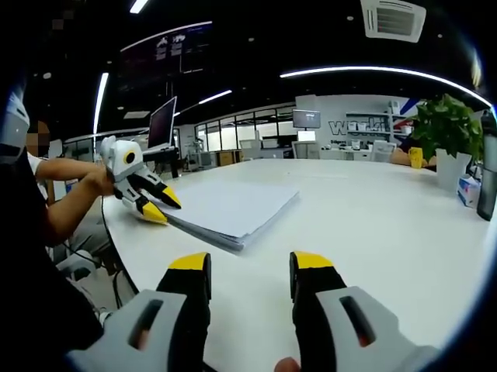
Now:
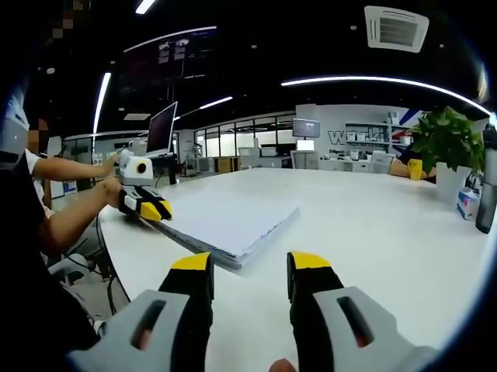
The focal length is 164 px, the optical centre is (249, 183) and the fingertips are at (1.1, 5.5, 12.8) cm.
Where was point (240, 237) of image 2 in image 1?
[241, 221]
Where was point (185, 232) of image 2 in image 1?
[187, 220]
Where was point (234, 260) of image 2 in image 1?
[235, 241]
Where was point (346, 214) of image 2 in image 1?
[346, 199]
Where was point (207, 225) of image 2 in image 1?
[210, 211]
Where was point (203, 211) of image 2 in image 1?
[206, 200]
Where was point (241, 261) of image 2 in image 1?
[242, 242]
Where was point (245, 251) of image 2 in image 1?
[246, 232]
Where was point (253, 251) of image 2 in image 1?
[254, 232]
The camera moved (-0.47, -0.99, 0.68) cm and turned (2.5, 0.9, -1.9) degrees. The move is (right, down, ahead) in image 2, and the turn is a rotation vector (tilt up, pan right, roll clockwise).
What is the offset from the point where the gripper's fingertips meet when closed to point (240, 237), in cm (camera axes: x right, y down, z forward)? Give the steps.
Same point in image 1: (241, 221)
Lens distortion: small
Without the rotation = (241, 221) rotated by (-2.5, -0.9, 1.9) degrees = (237, 228)
Disparity in y = 228 − 237 = -9 px, too small to triangulate
Estimated depth ≈ 21.8 cm
Right of the camera ≈ -1.2 cm
Down from the camera ≈ 7.5 cm
Offset = (right, down, depth) − fingertips = (-1.2, 7.5, 21.8) − (1.1, 5.5, 12.8) = (-2.3, 2.0, 9.0) cm
If I closed now, would that point be between the fingertips? no
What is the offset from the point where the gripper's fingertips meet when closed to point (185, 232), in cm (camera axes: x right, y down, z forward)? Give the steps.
Same point in image 1: (187, 220)
Lens distortion: small
Without the rotation = (187, 220) rotated by (-2.5, -0.9, 1.9) degrees = (182, 226)
Disparity in y = 226 − 232 = -6 px, too small to triangulate
Estimated depth ≈ 22.7 cm
Right of the camera ≈ -9.7 cm
Down from the camera ≈ 7.5 cm
Offset = (right, down, depth) − fingertips = (-9.7, 7.5, 22.7) − (1.1, 5.5, 12.8) = (-10.8, 2.0, 9.9) cm
If I closed now, would that point be between the fingertips? no
